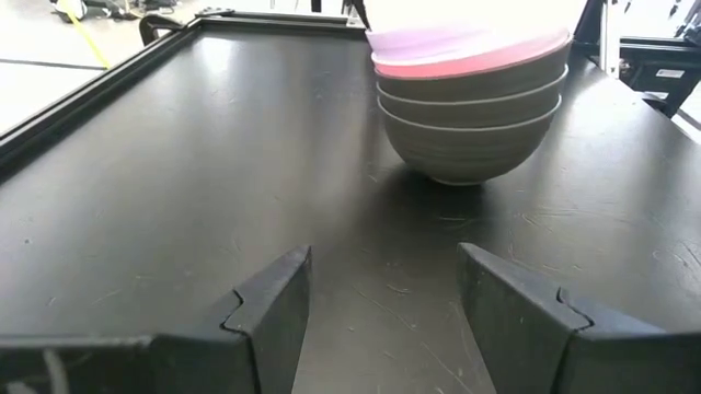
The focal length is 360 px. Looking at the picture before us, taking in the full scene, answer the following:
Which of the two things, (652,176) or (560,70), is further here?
(652,176)

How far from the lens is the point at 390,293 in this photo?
0.814 feet

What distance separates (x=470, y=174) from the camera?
0.273 m

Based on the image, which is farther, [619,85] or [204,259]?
[619,85]

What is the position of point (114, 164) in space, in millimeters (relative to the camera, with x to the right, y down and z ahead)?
(-238, -35, 350)

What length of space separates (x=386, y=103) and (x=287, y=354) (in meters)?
0.224

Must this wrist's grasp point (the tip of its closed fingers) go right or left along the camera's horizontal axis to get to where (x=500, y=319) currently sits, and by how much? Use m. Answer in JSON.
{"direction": "right", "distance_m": 0.023}

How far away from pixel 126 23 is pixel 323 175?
4.345m

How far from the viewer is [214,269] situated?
259 mm

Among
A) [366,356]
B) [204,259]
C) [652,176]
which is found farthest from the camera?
[652,176]

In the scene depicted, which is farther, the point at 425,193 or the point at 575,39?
the point at 575,39

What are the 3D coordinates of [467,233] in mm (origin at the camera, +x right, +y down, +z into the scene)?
(95, 28, 295)

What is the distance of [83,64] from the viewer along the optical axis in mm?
2842

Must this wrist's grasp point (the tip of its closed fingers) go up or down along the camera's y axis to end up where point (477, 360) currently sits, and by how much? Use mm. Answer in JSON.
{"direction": "down", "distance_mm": 79}

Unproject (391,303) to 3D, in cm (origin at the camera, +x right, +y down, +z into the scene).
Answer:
(2.6, 7.1, 24.2)

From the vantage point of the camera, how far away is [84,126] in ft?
1.314

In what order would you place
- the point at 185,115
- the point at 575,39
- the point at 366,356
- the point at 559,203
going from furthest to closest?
the point at 575,39 > the point at 185,115 > the point at 559,203 > the point at 366,356

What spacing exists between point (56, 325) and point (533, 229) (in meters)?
0.357

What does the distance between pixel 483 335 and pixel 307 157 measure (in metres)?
0.304

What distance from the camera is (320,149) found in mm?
382

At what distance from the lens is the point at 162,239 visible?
28.0cm

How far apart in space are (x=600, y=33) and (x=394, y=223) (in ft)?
1.992

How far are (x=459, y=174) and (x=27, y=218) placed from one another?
354 millimetres

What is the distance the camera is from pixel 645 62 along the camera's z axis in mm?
666

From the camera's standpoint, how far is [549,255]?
28.0 cm

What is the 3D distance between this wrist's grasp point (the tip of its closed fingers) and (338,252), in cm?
16.8

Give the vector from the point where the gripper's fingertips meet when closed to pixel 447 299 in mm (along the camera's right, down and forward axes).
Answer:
(55, 50, 136)
